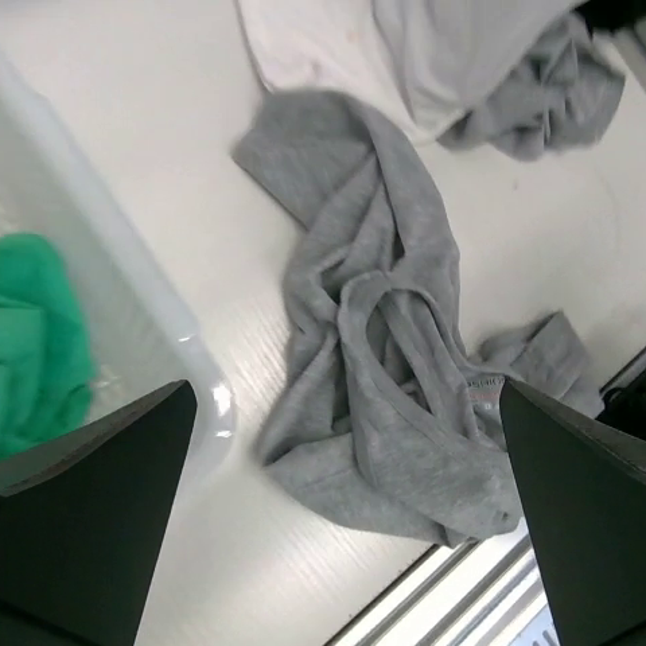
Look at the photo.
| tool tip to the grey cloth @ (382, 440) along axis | 8 cm. |
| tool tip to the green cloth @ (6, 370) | 21 cm. |
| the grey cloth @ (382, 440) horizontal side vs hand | Right. |
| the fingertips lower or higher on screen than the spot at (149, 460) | Higher. |
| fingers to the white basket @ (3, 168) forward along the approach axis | 19 cm. |
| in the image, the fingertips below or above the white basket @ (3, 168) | Below. |
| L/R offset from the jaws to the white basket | Left by 21 cm. |
